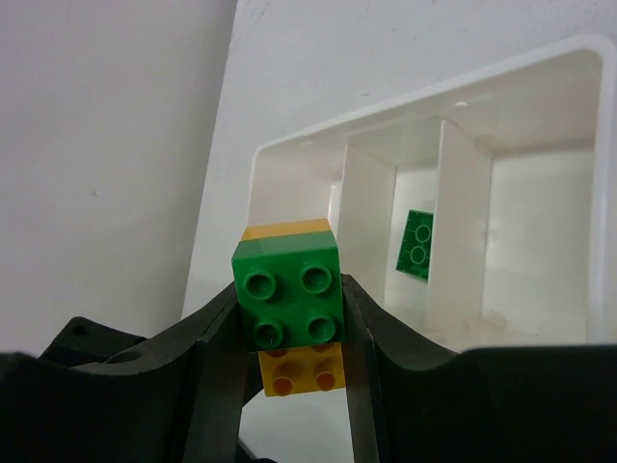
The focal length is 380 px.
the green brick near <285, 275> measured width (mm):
31
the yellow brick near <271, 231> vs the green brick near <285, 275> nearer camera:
green brick
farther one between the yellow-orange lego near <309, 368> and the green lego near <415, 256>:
green lego
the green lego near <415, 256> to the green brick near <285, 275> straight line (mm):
184
